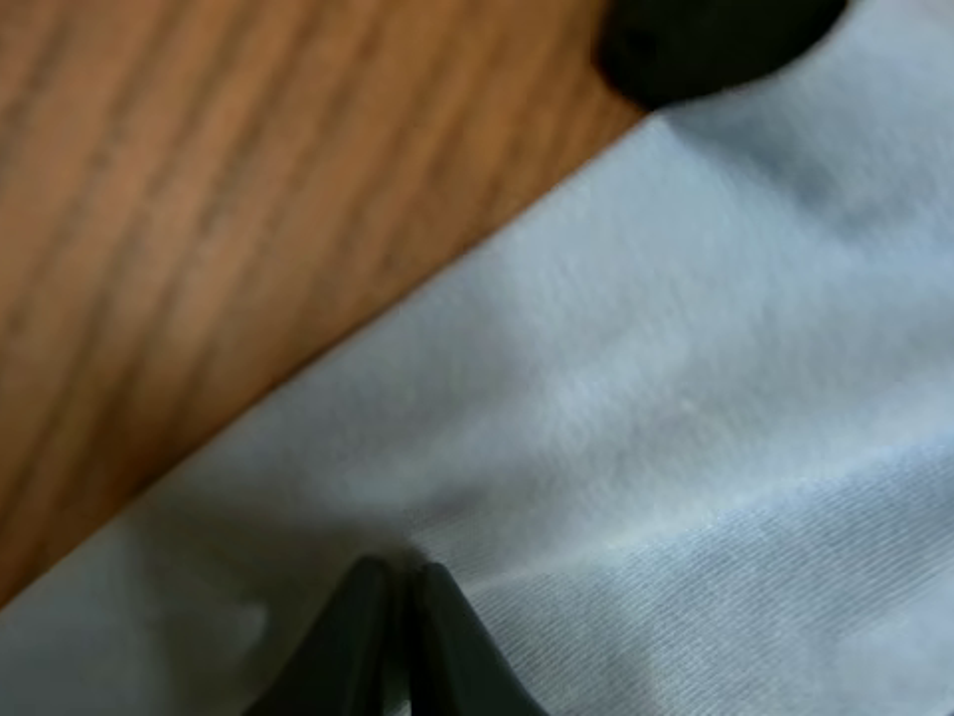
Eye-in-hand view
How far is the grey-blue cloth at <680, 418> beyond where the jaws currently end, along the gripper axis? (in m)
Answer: 0.020
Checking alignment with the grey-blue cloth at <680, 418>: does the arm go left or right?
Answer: right
